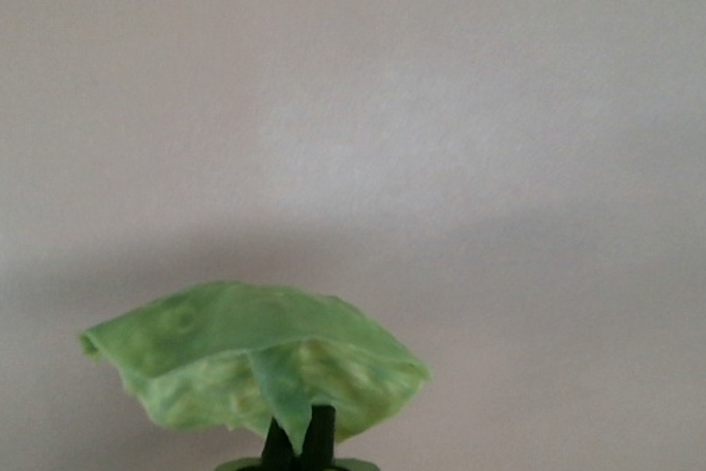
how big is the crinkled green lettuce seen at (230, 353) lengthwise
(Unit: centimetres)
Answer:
9.2
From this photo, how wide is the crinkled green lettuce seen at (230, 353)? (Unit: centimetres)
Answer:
4.2
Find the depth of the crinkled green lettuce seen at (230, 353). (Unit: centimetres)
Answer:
13.7
